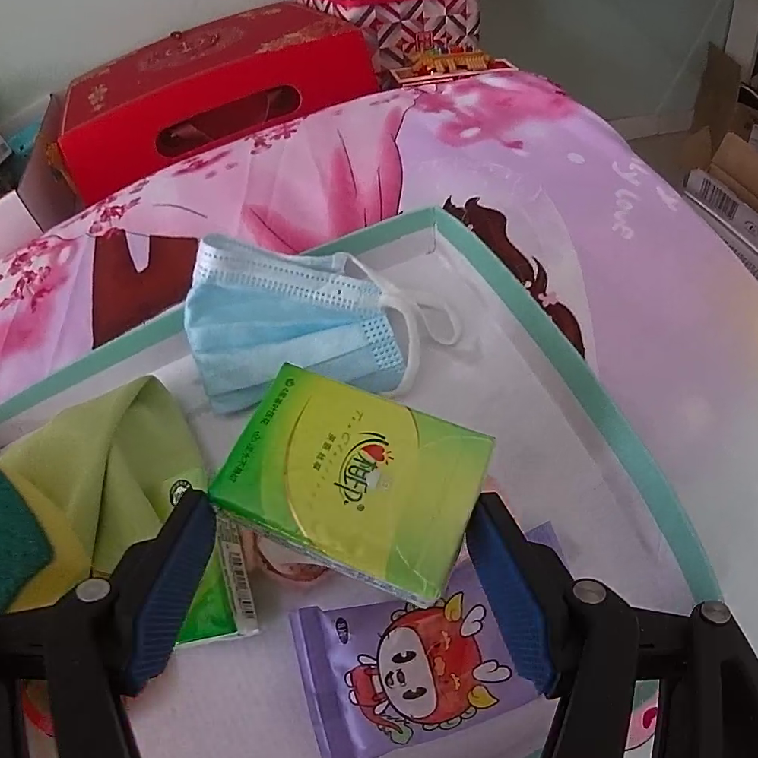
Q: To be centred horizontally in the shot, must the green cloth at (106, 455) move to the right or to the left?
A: Right.
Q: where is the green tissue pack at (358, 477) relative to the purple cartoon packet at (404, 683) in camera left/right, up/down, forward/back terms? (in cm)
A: Left 1.6 cm; up 7.3 cm; back 1.5 cm.
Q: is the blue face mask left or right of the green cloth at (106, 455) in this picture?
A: Right.
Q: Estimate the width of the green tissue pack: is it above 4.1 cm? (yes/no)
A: Yes.
